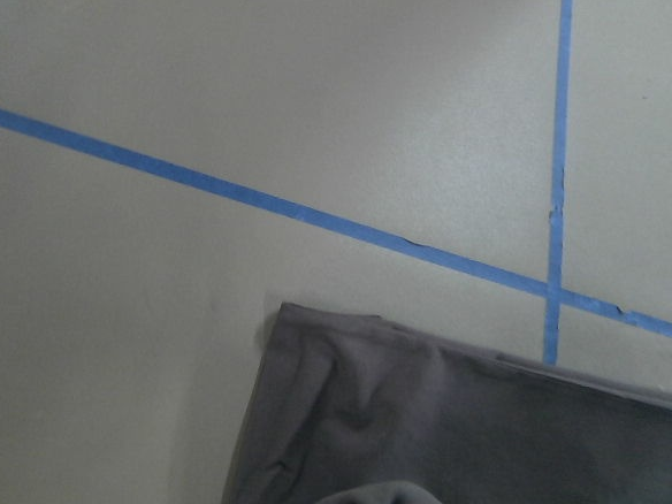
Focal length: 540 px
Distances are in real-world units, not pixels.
Can you estimate how far the point at <290, 122> is from the point at <108, 502>? Use a full sentence. The point at <290, 122> lies at a distance from the point at <108, 502> of about 22.5 centimeters.
Find the depth of the point at <174, 304>. Use a full sentence. The estimated depth of the point at <174, 304> from the camera is 27.8 centimeters.
What's the distance from my viewpoint to the point at <341, 227>? Use a full sentence. The point at <341, 227> is at a depth of 31.5 centimeters.
Q: distance between the point at <174, 304> and the point at <341, 227>? Use a full sentence. Measured point to point, the point at <174, 304> and the point at <341, 227> are 10.3 centimeters apart.
Estimate the distance from the camera to the point at <290, 122>. Use a full sentence. The depth at the point at <290, 122> is 33.1 centimeters.
